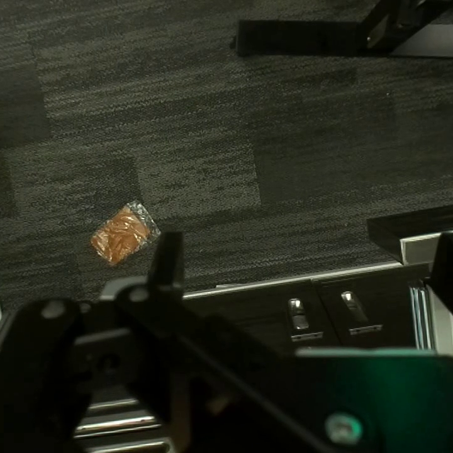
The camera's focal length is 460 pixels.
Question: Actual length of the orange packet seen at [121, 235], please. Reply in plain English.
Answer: close to 0.18 meters

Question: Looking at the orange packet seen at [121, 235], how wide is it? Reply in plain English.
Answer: Around 0.11 meters across.

